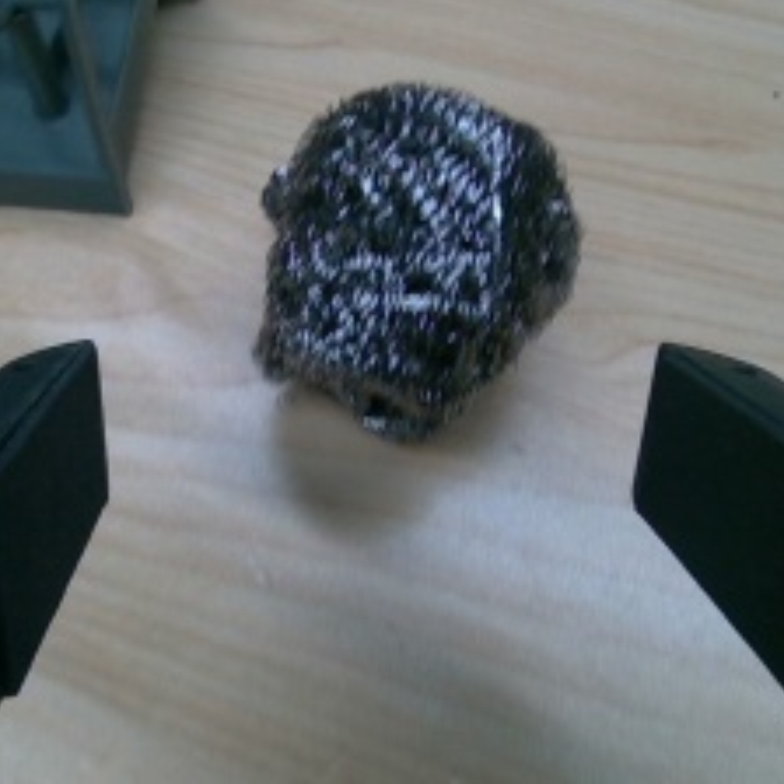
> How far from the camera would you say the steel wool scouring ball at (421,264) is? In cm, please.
12.3cm
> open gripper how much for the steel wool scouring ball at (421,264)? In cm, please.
5.6cm
